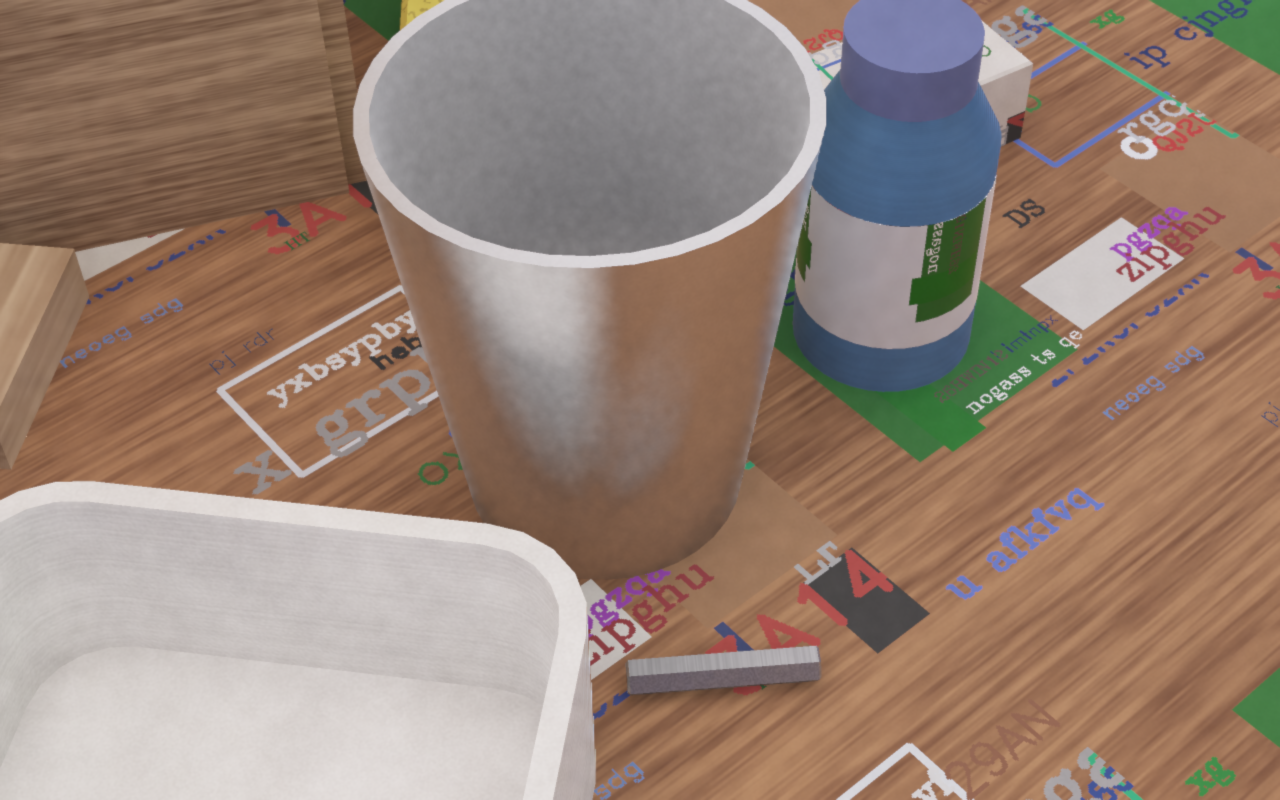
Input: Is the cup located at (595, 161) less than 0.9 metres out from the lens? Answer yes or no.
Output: yes
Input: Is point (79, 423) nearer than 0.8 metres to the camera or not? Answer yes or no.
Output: yes
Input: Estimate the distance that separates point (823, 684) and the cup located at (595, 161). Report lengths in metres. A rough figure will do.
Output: around 0.12 metres
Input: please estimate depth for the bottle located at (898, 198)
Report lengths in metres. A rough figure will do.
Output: around 0.42 metres
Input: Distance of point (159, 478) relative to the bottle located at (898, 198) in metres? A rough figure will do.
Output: around 0.18 metres
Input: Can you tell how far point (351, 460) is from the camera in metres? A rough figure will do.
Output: around 0.45 metres
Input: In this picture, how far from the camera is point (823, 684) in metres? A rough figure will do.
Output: around 0.41 metres
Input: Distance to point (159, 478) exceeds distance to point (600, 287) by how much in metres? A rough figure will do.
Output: around 0.11 metres
